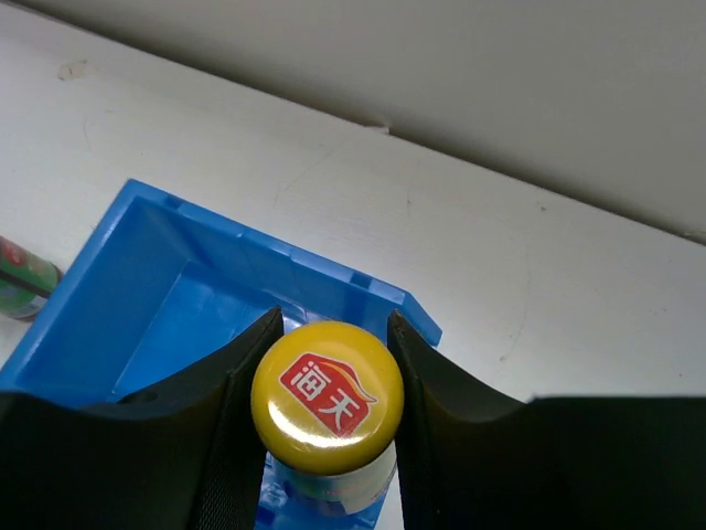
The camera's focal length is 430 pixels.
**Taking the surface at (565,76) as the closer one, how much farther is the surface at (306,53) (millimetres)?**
About 83 mm.

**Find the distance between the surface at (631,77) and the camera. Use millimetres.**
About 303 mm.

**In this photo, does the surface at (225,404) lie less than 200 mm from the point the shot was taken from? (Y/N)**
Y.

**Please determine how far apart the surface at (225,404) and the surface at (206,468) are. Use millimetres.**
About 13 mm.

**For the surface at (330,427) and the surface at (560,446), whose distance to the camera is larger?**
The surface at (330,427).

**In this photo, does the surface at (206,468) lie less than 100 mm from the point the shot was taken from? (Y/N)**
Y.

